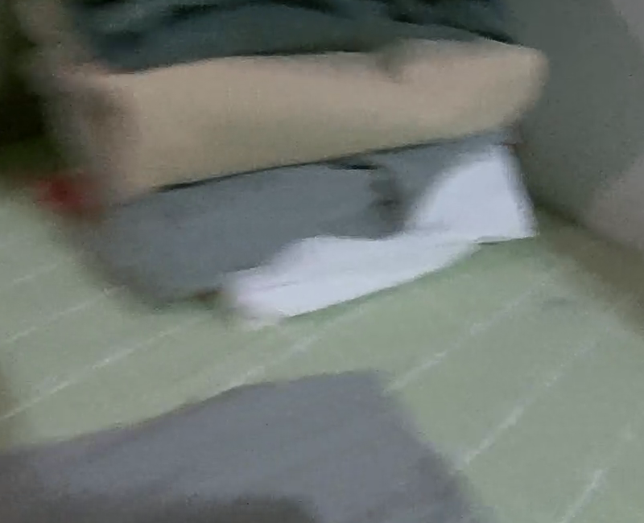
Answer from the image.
Give me the direct distance from the point at (369, 364) to the point at (355, 450). Give it in cm. Answer: 5.4
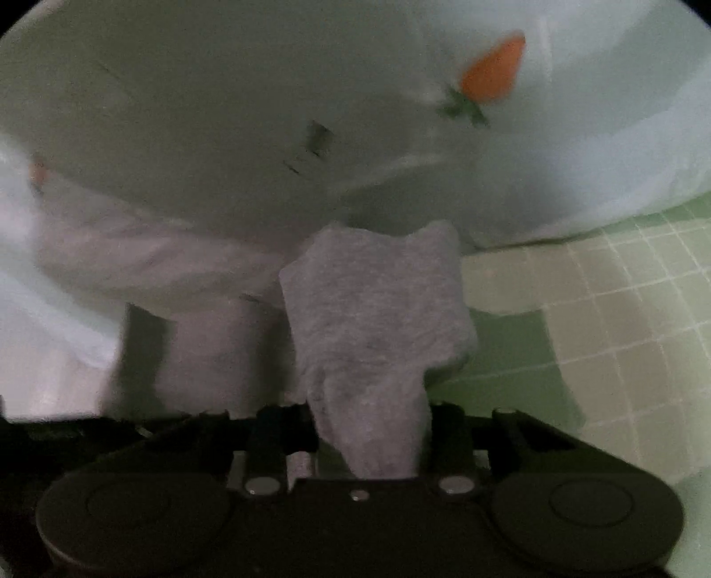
Give me the direct distance from the point at (378, 220) to the point at (199, 134). Give it in cm. Answer: 15.8
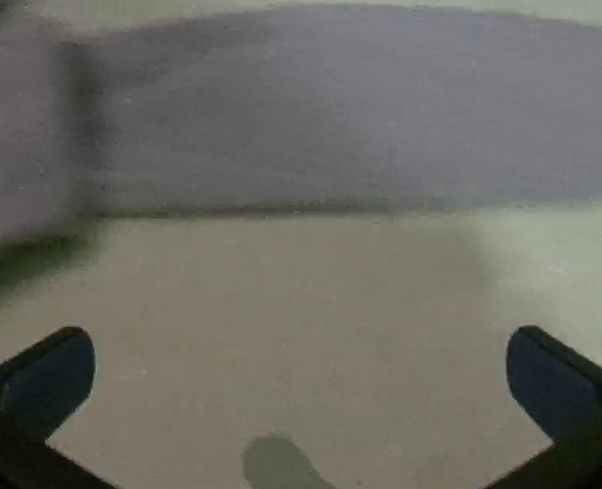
Give me the direct distance from the point at (325, 250) to the point at (573, 379). Give it in cm. Answer: 14.5
